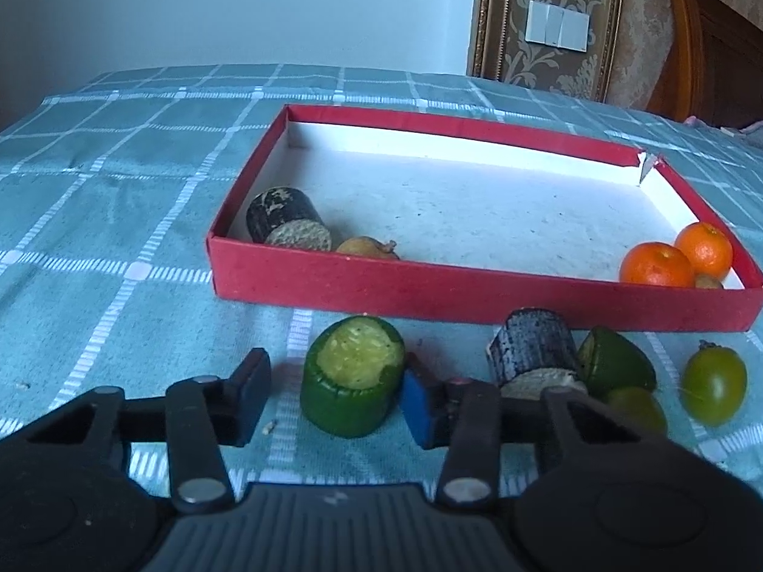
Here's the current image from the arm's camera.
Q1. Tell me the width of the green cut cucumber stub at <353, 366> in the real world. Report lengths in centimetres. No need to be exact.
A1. 3 centimetres

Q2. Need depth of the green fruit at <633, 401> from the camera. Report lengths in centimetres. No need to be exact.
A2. 12 centimetres

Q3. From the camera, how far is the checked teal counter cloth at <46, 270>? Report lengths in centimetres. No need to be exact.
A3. 21 centimetres

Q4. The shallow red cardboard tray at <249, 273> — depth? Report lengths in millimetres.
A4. 186 millimetres

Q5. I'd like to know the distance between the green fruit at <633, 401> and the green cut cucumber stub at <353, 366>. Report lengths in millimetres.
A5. 97 millimetres

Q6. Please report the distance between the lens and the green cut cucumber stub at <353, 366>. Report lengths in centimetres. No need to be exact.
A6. 14 centimetres

